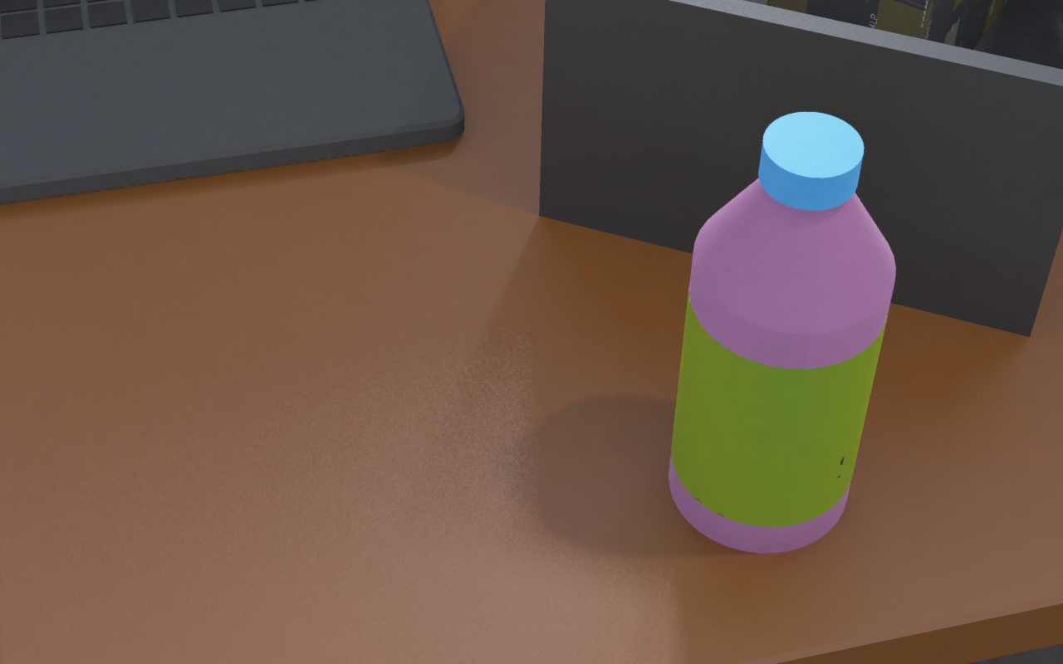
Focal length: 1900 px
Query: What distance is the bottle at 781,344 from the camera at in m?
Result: ~0.585 meters
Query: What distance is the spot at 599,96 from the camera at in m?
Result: ~0.722 meters
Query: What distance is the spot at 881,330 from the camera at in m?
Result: ~0.604 meters
